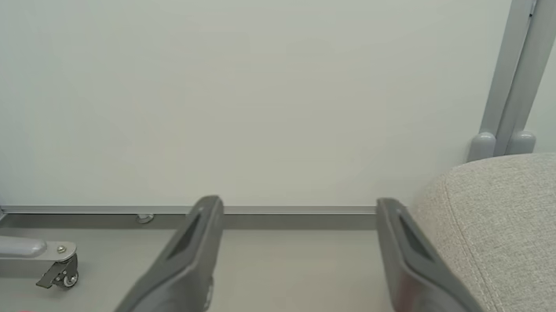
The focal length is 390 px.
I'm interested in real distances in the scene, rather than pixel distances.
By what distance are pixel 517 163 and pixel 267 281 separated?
1.510 feet

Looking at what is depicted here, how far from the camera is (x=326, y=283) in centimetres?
67.1

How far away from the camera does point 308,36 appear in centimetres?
58.3

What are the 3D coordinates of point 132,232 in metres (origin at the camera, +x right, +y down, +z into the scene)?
(-0.312, 0.166, 0.826)

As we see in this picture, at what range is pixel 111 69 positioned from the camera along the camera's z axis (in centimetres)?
63.2

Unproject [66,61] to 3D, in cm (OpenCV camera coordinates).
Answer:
(-34.0, -15.2, 63.0)

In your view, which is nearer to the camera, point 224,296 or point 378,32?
point 378,32

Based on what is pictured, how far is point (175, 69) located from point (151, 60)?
3.9cm

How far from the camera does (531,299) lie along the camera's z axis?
0.240 metres

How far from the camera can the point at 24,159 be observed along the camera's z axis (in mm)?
737

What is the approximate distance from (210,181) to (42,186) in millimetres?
343

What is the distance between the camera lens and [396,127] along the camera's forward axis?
64.6 centimetres

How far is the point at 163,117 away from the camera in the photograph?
669 millimetres

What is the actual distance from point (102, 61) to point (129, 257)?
380 mm

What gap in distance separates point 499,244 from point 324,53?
391 mm

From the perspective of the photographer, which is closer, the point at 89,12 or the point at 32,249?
the point at 89,12

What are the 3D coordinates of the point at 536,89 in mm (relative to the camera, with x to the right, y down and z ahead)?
(406, -104, 595)

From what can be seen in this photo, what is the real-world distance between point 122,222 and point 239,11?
1.777 ft

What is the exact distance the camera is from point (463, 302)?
0.072m

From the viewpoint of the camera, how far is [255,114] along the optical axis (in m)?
0.653

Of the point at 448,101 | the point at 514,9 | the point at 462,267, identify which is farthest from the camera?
the point at 448,101

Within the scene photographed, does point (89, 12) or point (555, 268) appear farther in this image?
point (89, 12)

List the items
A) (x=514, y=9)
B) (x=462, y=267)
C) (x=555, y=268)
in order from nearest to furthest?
(x=555, y=268), (x=462, y=267), (x=514, y=9)
